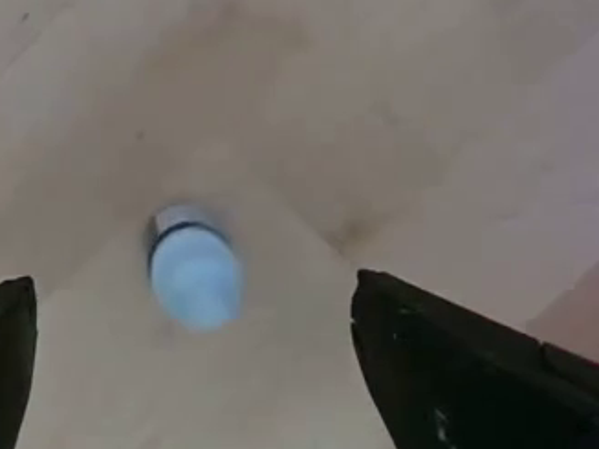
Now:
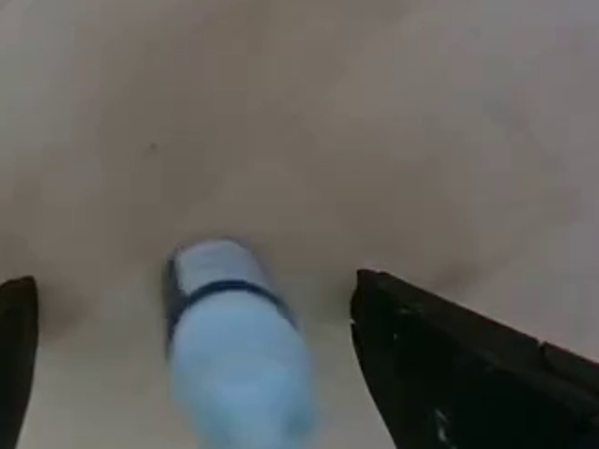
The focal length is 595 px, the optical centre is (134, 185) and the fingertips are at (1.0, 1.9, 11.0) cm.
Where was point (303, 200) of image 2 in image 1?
[245, 172]
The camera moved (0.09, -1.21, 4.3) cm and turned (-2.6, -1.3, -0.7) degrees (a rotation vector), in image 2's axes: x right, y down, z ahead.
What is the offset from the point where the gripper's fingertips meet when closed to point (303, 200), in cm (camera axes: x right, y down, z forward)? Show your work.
Same point in image 1: (245, 172)
Lens distortion: small
Without the rotation = (245, 172) rotated by (2.6, 1.3, 0.7) degrees = (260, 146)
Disparity in y = 146 − 200 = -54 px
Pixels from centre = 146 − 185 = -39 px
Depth = (focal length × move down − pixels from centre × move ahead) ÷ disparity = (595 × (-1.21) − (-39) × 4.3) ÷ (-54) = (-719.95 − (-167.7)) ÷ (-54) = -552.25 ÷ (-54) = 10.2 cm
Right of the camera = (x − centre x) × depth ÷ focal length = (303 − 134) × 10.2 ÷ 595 = 2.9 cm
Down from the camera = (y − centre y) × depth ÷ focal length = (200 − 185) × 10.2 ÷ 595 = 0.3 cm
Offset = (right, down, depth) − fingertips = (2.9, 0.3, 10.2) − (1.0, 1.9, 11.0) = (1.9, -1.6, -0.8) cm
Between the fingers? maybe
